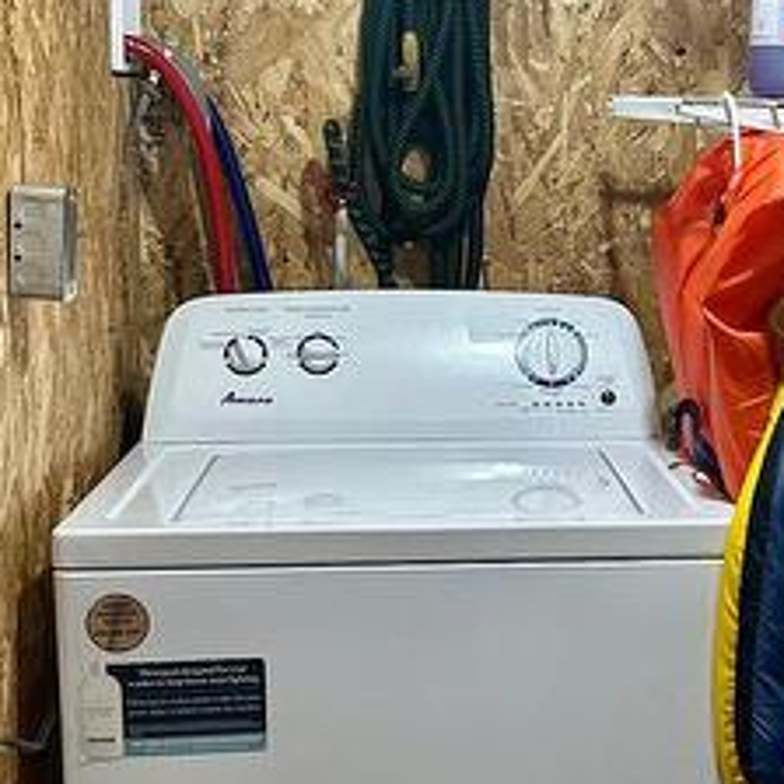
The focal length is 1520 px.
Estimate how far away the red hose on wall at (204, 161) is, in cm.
189.9
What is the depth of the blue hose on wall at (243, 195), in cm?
193.9
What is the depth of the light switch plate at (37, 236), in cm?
132.0
